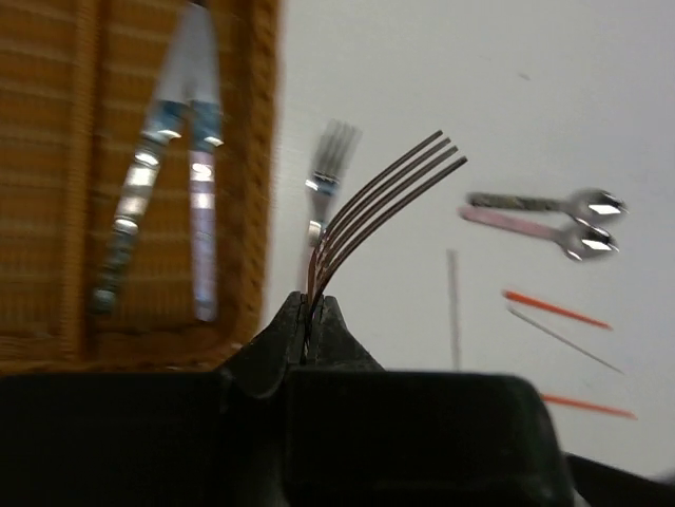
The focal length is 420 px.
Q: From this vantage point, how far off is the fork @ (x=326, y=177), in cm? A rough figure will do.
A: I'd say 34 centimeters.
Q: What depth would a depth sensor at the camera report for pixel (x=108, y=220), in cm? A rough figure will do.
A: Pixel (x=108, y=220) sits about 26 centimeters away.
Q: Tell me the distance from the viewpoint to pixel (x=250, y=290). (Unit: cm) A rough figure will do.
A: That's 26 centimeters.
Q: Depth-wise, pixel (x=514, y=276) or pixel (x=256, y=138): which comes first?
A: The closer one is pixel (x=256, y=138).
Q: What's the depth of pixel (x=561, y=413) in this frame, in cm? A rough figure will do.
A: Depth: 48 centimeters.
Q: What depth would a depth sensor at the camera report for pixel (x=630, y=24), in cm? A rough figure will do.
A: Maybe 50 centimeters.
